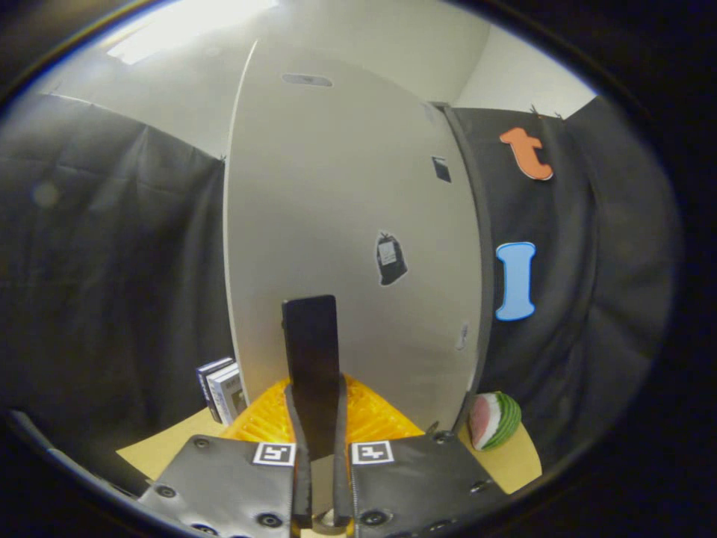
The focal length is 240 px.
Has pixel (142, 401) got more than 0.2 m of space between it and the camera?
yes
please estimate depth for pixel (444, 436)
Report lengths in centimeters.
6.6 cm
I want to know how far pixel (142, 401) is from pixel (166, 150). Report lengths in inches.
44.8 in
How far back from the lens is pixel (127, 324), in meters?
0.508 m
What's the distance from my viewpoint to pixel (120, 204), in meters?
0.490 m
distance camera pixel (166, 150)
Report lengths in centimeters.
65.9 cm
